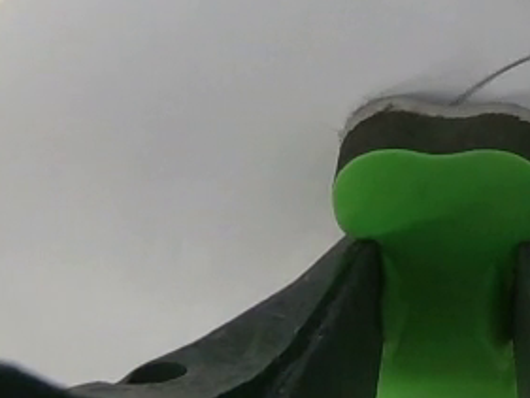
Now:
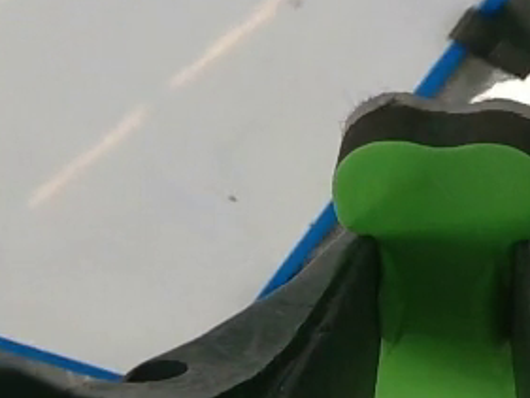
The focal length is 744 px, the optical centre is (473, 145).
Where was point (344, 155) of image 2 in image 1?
moved
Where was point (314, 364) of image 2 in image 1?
on the gripper
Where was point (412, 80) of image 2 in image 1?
hidden
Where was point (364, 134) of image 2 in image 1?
moved
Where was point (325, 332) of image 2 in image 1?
on the gripper
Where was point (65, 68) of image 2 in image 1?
out of view
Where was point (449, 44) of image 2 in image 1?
out of view
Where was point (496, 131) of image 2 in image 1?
moved
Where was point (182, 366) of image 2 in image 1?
on the gripper
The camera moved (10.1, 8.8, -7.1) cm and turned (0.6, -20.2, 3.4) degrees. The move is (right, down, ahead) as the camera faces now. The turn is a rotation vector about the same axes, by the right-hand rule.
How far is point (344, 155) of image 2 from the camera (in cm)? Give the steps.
Match in image 1: it moved, so can't triangulate
Depth by eye: about 12.3 cm
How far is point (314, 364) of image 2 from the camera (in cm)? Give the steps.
Match in image 1: it moves with the camera, so can't triangulate
Depth by eye: about 8.1 cm
